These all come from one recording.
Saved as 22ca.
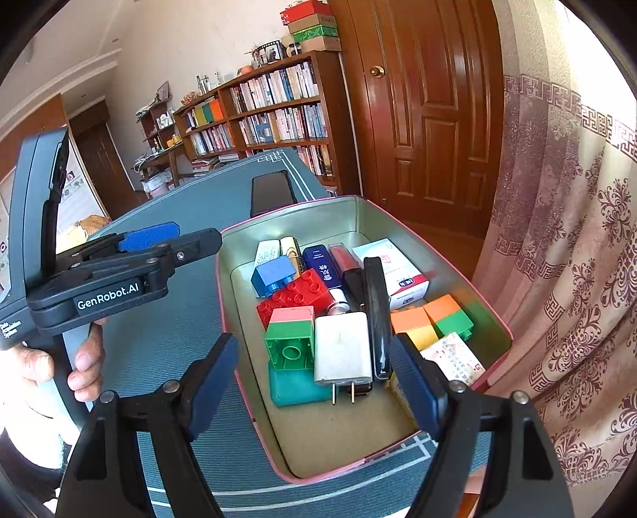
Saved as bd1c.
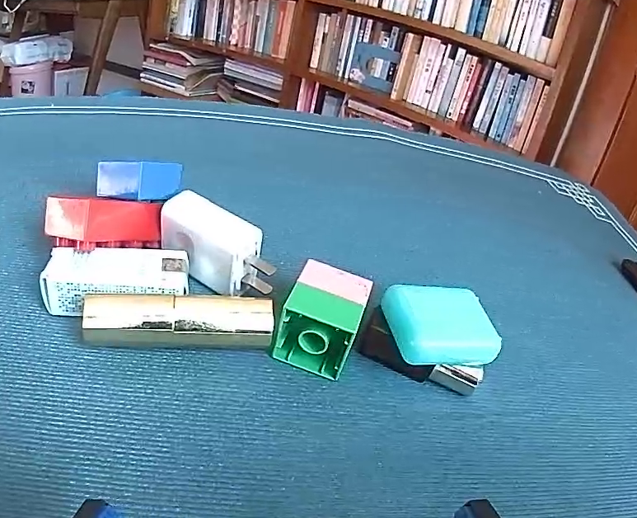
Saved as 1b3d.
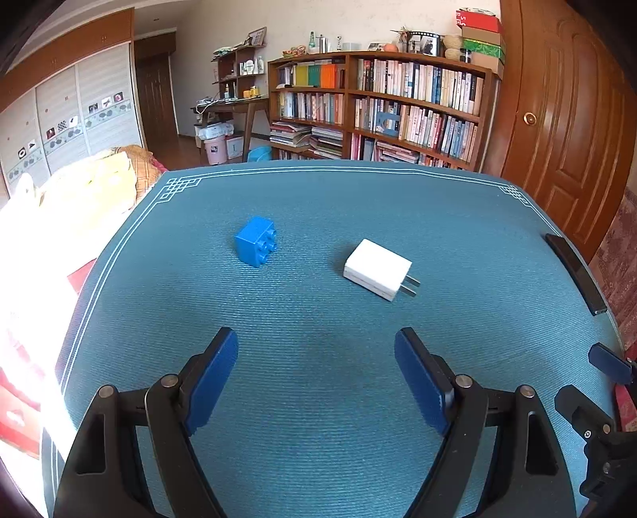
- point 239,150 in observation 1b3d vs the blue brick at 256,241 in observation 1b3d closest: The blue brick at 256,241 in observation 1b3d.
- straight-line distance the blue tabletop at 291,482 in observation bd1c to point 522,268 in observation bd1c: 251 mm.
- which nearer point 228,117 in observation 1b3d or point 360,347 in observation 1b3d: Point 360,347 in observation 1b3d.
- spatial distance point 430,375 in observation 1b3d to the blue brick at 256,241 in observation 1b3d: 160 mm.
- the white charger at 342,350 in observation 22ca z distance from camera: 153 mm.
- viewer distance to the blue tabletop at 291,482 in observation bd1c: 171 mm.
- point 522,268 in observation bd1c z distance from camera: 350 mm.
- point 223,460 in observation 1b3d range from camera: 107 mm.
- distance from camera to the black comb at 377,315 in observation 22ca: 174 mm.
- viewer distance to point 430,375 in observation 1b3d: 76 mm.
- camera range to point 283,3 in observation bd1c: 1561 mm.
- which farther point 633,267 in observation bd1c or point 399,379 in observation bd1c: Point 633,267 in observation bd1c.
